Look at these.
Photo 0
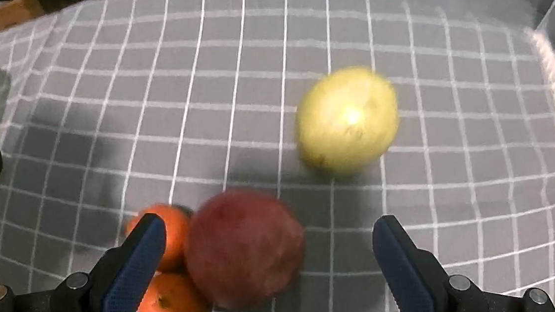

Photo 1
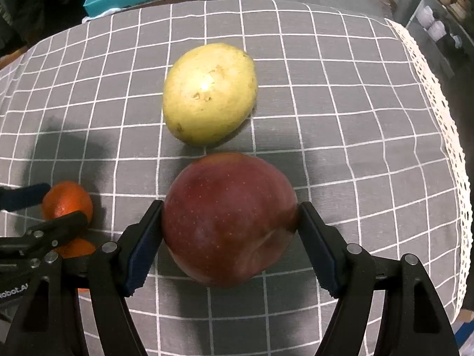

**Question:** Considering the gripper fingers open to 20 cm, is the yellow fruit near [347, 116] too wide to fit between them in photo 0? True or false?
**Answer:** False.

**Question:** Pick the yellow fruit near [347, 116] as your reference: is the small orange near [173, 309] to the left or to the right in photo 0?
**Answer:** Left.

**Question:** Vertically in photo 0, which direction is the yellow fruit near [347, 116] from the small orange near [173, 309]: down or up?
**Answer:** Up.

